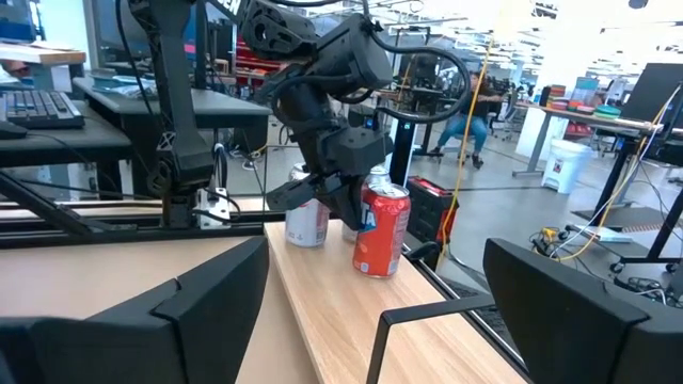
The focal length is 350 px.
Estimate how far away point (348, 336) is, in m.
0.376
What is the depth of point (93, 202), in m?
0.659
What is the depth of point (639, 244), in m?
2.883
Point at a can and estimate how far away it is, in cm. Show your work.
Position in the image: (385, 206)
Endpoints: (375, 276), (388, 183)
Size in pixels = √((388 - 375)² + (276 - 183)²) = 94 px
Real size ≈ 13.0 cm
Distance from the camera = focal length × real size / size in pixels = 350 × 13.0 / 94 = 48.4 cm
